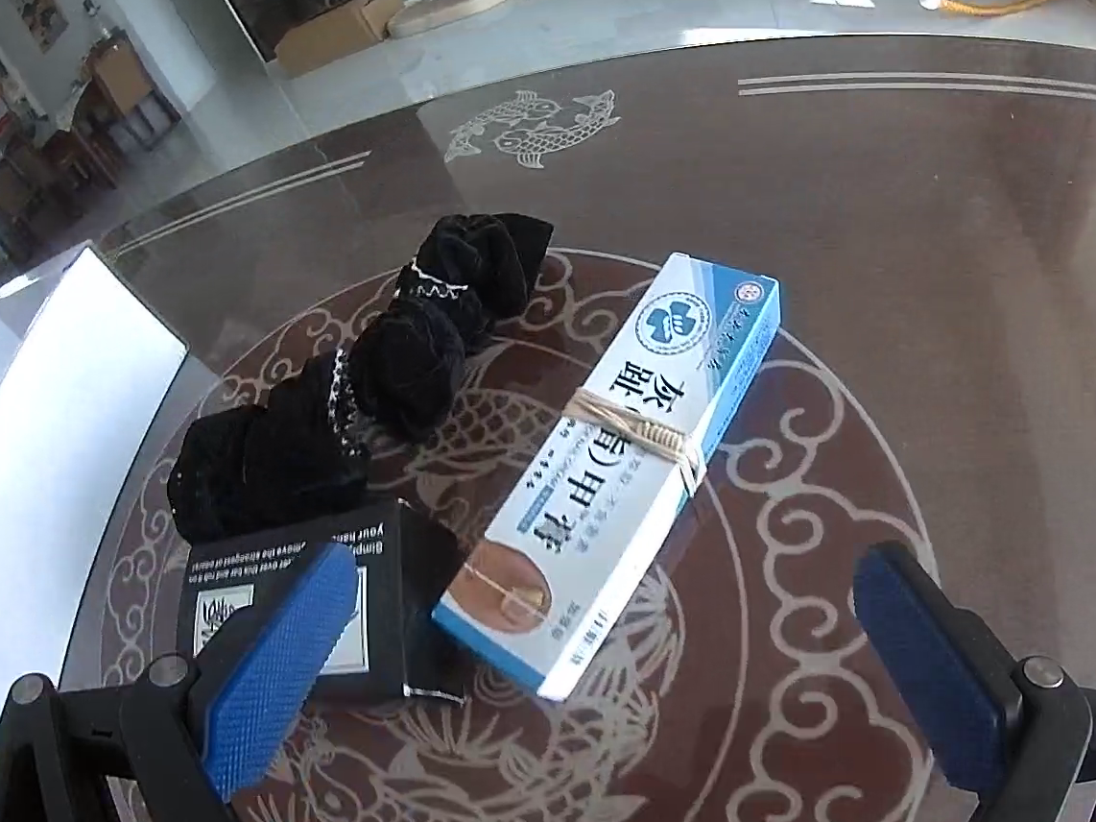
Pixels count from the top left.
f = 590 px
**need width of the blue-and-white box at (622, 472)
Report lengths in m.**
About 0.043 meters.

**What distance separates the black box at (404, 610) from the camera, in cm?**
It's 14.0 centimeters away.

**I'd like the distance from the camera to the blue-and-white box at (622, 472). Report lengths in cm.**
15.7 centimeters.

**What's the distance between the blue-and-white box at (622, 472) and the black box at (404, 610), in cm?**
Just about 6.9 centimeters.

